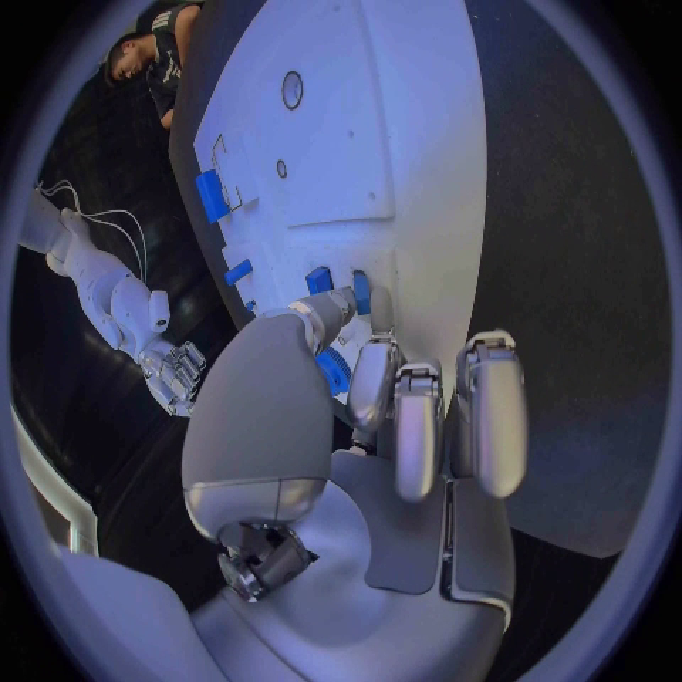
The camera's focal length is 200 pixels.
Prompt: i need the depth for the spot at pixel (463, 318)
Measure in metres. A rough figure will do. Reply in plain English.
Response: The camera sees the spot at pixel (463, 318) at a depth of 0.11 m.

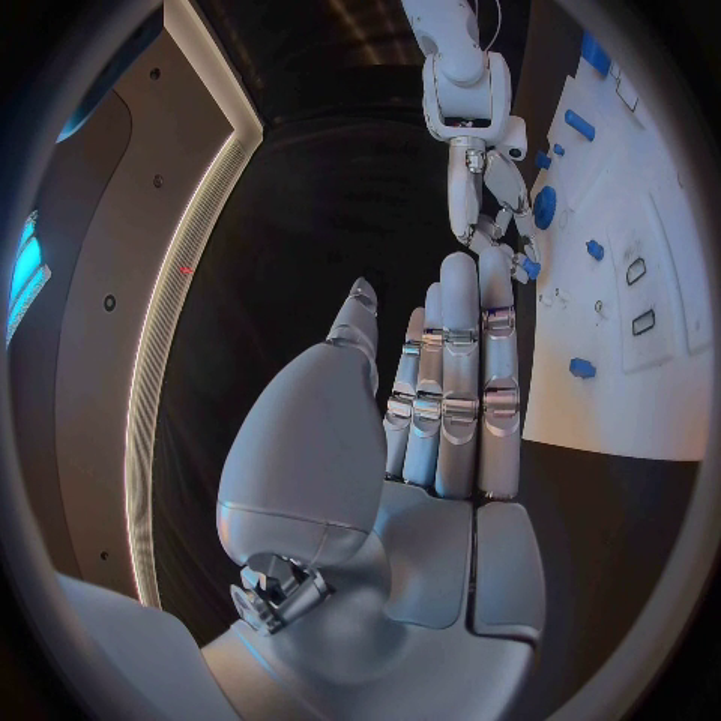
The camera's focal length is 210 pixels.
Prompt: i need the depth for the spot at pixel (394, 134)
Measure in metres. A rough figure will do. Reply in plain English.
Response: The camera sees the spot at pixel (394, 134) at a depth of 0.73 m.

